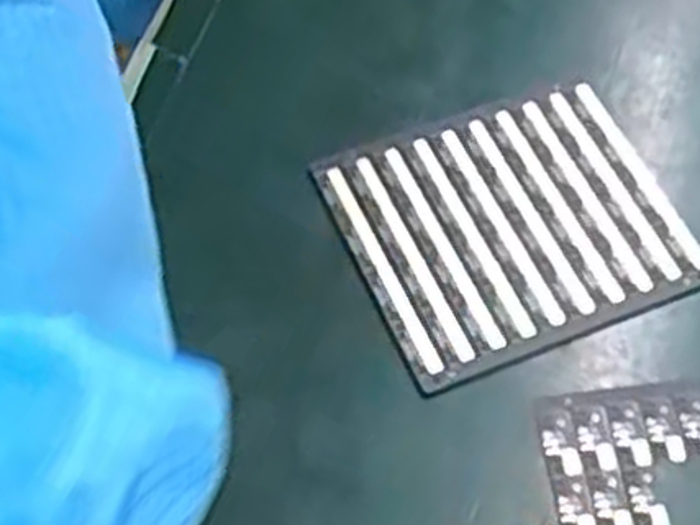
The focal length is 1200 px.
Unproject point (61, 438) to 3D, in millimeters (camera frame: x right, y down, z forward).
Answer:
(-57, 35, 241)

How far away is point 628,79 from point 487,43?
0.05 metres

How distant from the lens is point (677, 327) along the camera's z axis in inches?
14.02

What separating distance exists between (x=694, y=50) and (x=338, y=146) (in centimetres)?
13.3

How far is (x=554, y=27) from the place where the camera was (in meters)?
0.42

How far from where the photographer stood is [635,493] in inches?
12.82

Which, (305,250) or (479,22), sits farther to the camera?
(479,22)

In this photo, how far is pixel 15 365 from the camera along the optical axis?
0.24 meters

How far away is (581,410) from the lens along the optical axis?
13.39 inches

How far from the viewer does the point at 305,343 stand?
13.92 inches

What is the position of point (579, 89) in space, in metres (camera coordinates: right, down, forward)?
(0.077, -0.058, 0.400)

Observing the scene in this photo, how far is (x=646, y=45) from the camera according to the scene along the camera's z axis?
1.372 feet

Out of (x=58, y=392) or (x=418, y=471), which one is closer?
(x=58, y=392)

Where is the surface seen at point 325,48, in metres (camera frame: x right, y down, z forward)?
(-0.008, -0.074, 0.417)

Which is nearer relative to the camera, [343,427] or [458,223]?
[343,427]

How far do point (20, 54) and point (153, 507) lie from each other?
0.13m

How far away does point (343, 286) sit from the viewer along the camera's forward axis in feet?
1.20

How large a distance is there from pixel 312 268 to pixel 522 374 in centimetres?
7.3

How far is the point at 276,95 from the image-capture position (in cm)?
41.0

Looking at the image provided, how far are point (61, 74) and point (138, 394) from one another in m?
0.11

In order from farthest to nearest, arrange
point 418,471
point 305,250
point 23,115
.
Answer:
point 305,250 > point 418,471 > point 23,115

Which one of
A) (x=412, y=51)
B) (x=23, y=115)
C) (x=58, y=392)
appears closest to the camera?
(x=58, y=392)

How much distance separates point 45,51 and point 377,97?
0.401 feet
